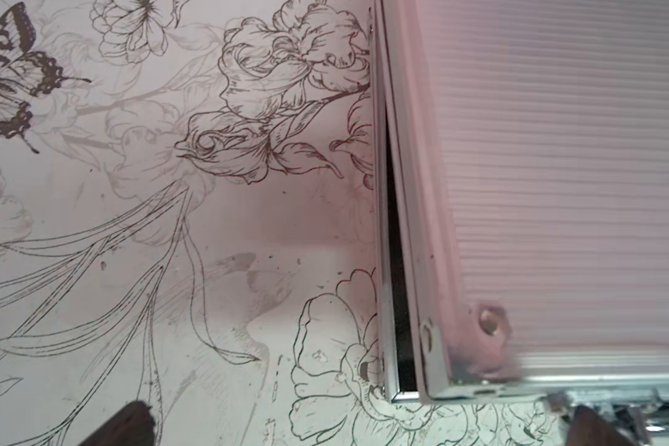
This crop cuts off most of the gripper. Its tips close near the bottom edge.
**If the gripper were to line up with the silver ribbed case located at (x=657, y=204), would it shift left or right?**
right

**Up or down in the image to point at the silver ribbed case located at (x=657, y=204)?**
up

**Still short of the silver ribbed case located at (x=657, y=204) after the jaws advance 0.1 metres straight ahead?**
no

